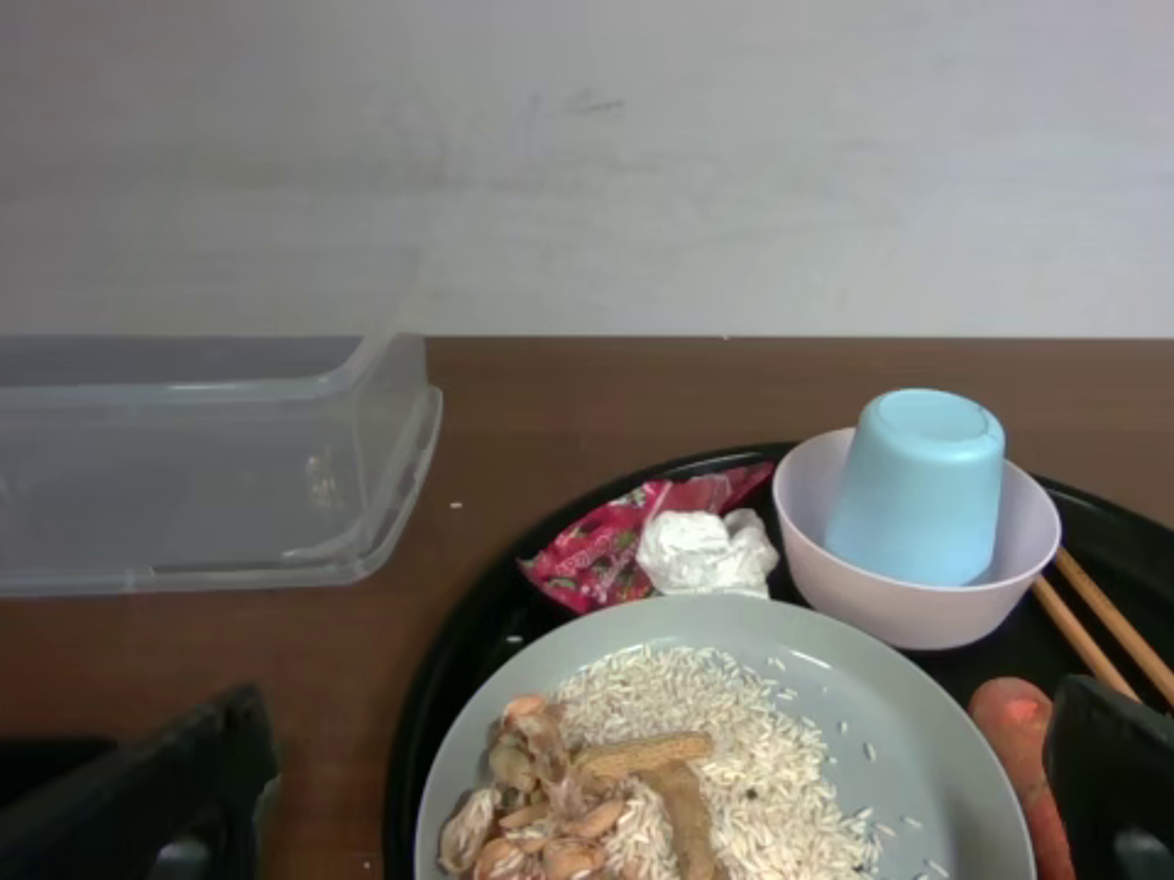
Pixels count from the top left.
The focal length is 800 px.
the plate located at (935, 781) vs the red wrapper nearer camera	The plate
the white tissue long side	0.061 metres
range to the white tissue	0.347 metres
